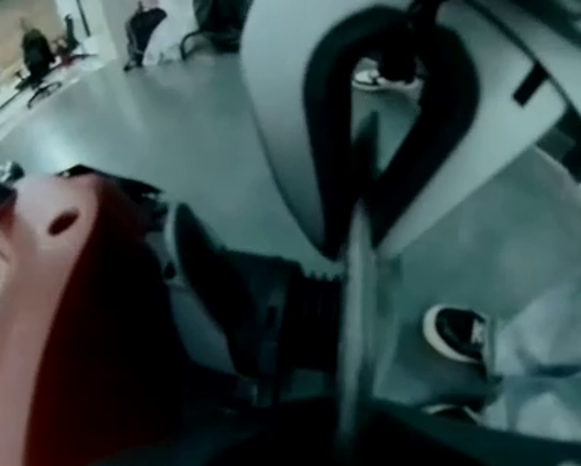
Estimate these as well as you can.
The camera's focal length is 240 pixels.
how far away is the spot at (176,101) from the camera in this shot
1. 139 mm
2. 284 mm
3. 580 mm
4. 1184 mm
4
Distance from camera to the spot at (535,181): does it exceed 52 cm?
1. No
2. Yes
2
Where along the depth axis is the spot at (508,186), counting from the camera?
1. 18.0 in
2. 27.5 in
2
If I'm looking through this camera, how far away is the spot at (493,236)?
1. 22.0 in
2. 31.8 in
1
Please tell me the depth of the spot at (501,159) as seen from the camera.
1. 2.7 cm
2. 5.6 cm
2
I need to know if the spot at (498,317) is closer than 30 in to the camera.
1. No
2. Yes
2
